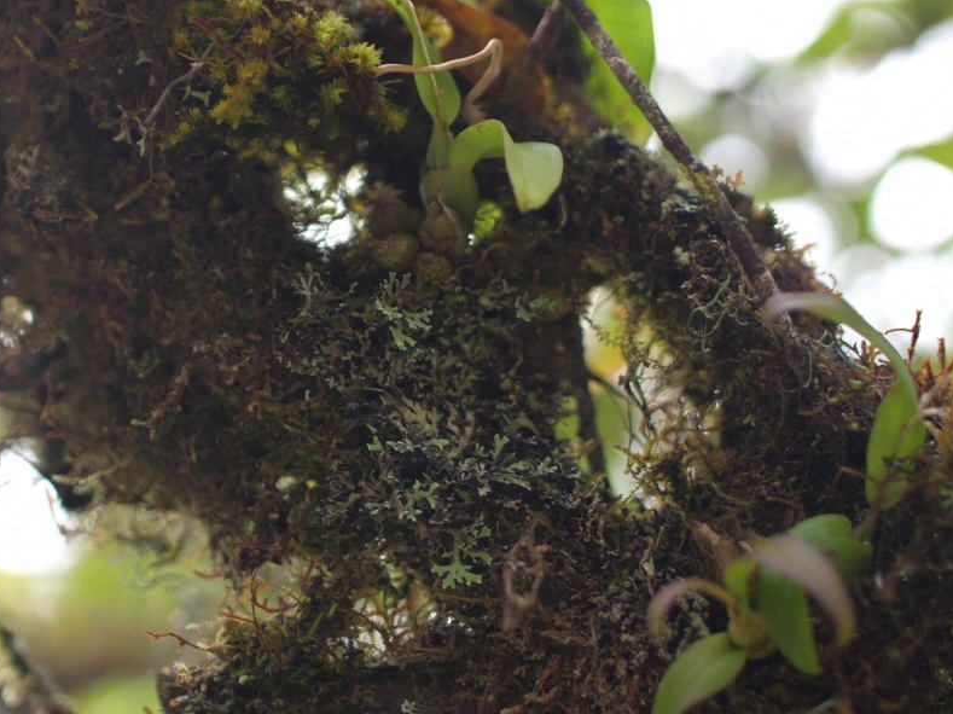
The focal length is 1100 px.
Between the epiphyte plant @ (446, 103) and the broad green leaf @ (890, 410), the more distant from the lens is the epiphyte plant.
